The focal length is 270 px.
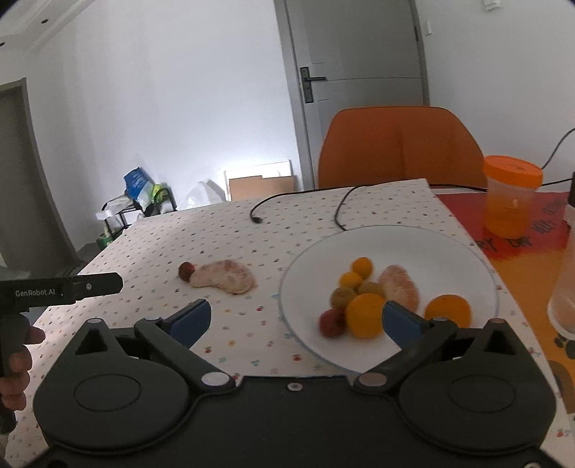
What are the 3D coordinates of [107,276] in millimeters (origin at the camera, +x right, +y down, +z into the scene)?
(-180, 37, 209)

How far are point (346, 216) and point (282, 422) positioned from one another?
0.406m

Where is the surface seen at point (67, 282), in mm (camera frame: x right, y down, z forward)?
(-179, 35, 150)

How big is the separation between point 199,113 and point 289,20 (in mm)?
853

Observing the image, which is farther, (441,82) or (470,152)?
(441,82)

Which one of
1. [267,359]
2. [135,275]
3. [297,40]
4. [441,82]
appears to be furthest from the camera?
[297,40]

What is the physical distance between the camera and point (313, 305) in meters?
0.251

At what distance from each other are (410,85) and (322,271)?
63.98 inches

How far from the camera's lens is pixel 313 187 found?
1.776 meters

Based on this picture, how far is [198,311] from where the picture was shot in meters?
0.114

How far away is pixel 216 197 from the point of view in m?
1.712

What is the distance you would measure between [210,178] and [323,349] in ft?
5.955

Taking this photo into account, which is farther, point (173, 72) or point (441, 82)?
point (173, 72)

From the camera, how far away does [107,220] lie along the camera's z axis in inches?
71.71

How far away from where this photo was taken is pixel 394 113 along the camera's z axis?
2.214 ft

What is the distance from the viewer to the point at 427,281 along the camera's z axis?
0.853ft

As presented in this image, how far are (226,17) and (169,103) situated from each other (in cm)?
72.1

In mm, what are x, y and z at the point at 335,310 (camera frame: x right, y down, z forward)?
(34, 63, 226)

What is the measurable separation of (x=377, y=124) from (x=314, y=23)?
1137 millimetres

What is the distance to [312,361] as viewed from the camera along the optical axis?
0.213m

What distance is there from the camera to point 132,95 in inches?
60.22

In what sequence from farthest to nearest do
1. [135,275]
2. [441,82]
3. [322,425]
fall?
[441,82], [135,275], [322,425]

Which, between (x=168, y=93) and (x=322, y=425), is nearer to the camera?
(x=322, y=425)
